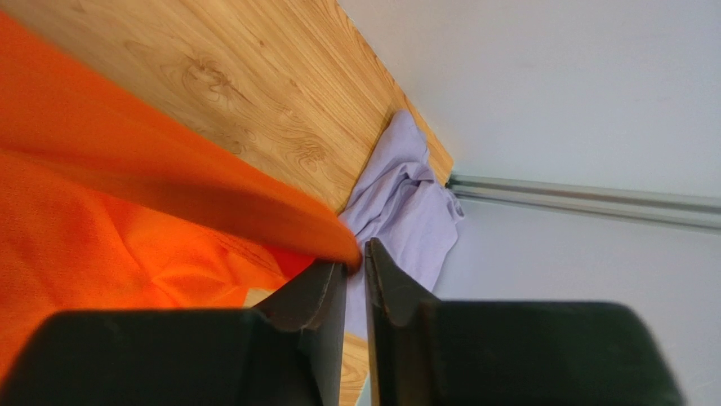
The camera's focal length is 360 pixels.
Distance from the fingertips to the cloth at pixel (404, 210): 26.9 cm.
